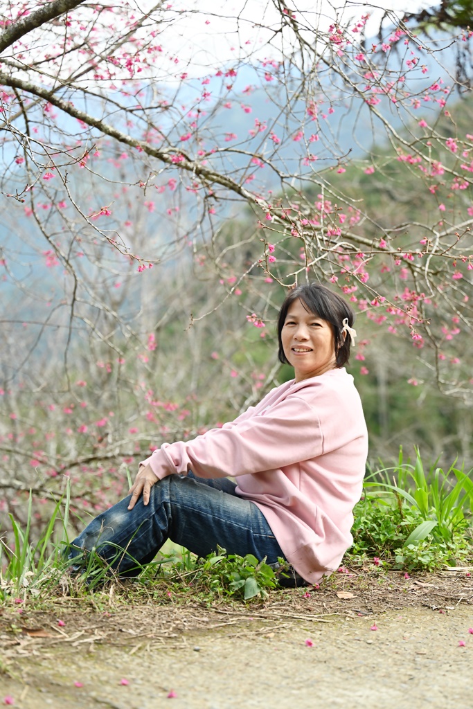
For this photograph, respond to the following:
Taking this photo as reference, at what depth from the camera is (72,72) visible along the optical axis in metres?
3.19

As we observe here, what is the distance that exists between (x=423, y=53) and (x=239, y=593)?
2238mm

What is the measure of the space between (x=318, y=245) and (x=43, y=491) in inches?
103

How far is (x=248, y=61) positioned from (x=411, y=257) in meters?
1.16

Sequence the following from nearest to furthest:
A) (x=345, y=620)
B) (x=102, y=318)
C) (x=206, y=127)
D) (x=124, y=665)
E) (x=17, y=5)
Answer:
(x=124, y=665) → (x=345, y=620) → (x=17, y=5) → (x=206, y=127) → (x=102, y=318)

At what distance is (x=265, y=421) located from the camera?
236 centimetres

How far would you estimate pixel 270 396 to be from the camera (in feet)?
8.96

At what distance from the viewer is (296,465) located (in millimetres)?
2414

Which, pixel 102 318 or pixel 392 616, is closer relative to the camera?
pixel 392 616

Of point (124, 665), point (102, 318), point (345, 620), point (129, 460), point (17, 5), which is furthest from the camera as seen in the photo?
point (102, 318)

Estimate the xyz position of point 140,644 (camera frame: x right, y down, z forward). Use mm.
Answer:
(-260, 789, 1959)

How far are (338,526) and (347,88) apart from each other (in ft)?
6.54

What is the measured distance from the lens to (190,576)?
2.56 metres

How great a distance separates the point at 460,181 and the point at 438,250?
60cm

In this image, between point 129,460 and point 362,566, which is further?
point 129,460

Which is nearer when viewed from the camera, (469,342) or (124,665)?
(124,665)

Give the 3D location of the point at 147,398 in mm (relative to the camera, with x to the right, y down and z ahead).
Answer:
(-660, 325, 5332)

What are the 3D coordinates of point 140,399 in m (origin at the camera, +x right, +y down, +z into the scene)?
(-0.87, 0.41, 6.55)

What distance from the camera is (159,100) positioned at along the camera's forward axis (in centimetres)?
368

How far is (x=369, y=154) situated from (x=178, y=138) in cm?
117

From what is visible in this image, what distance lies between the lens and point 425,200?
28.7ft

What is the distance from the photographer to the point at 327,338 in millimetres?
2547

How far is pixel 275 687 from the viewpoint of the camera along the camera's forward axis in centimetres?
175
